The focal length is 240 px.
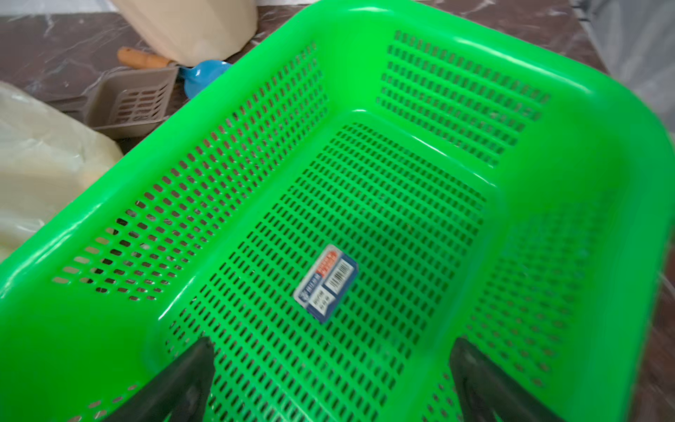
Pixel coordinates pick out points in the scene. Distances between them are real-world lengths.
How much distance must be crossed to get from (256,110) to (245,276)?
0.434 ft

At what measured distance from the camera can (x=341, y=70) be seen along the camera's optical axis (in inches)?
9.28

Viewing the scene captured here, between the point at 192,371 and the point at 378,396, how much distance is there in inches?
5.67

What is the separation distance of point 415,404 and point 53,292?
237mm

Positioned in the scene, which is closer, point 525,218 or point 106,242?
point 106,242

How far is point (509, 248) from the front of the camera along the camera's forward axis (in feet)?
0.625

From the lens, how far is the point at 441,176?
0.779 ft

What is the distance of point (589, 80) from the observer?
6.07 inches

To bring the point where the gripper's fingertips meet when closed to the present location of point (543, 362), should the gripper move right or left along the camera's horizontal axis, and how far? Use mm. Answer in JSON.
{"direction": "right", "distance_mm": 104}

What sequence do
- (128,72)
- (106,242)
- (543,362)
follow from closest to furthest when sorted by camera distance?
(543,362)
(106,242)
(128,72)

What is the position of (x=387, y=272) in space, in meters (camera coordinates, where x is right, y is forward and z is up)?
(0.050, 0.206, -0.049)

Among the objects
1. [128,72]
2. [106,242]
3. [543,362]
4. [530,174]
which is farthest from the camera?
[128,72]

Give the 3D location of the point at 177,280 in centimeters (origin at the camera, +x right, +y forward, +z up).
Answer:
(-13.2, 20.4, -5.5)

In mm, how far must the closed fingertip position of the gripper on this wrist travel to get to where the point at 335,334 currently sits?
106

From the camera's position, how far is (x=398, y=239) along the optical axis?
21.7 centimetres

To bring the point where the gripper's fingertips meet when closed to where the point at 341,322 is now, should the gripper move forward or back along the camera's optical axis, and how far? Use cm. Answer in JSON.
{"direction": "forward", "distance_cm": 9.9}

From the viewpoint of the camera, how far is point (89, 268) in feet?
0.486

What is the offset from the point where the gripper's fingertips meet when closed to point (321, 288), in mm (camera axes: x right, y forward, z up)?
(-8, 107, -10)

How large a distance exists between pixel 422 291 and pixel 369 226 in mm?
68

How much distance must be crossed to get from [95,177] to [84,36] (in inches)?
13.24

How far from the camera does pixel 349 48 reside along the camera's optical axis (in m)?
0.221

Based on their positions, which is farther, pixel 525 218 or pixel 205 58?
pixel 205 58

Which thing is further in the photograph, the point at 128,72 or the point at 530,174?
the point at 128,72

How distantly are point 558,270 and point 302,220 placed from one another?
18.5 centimetres

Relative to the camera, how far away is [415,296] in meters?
0.197

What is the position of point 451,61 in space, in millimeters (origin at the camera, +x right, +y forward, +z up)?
(98, 192, 115)

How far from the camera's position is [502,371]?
7.3 cm
